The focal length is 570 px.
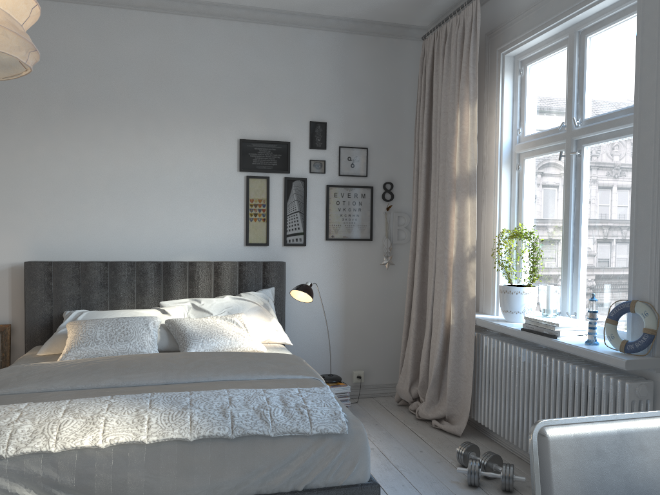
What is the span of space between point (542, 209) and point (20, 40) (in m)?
2.85

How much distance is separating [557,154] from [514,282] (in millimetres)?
812

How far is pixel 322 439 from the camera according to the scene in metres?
2.06

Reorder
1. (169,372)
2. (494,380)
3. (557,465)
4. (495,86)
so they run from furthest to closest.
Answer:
(495,86) → (494,380) → (169,372) → (557,465)

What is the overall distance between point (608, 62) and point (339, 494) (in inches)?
93.2

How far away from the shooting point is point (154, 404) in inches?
82.0

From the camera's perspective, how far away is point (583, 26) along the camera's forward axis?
9.54ft

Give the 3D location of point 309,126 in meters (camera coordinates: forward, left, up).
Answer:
(4.22, 0.15, 0.97)

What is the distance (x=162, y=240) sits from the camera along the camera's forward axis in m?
3.98

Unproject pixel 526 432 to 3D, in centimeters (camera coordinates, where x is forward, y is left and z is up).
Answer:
(301, -103, -92)

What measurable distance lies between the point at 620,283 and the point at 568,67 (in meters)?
1.17

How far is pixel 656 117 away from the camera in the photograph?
7.70ft

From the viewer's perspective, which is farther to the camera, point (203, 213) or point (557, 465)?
point (203, 213)

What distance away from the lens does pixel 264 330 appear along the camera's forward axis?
145 inches

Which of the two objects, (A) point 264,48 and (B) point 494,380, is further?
(A) point 264,48

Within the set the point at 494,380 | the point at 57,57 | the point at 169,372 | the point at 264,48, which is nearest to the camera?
the point at 169,372

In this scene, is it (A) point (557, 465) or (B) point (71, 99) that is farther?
(B) point (71, 99)

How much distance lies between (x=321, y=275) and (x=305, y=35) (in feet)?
5.81

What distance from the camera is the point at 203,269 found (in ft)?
12.8

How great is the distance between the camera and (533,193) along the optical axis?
11.1ft

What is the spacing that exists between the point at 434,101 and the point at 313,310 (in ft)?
5.65

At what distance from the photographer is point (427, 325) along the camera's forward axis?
3837 millimetres

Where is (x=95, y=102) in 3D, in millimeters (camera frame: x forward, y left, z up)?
(3834, 1572, 1041)
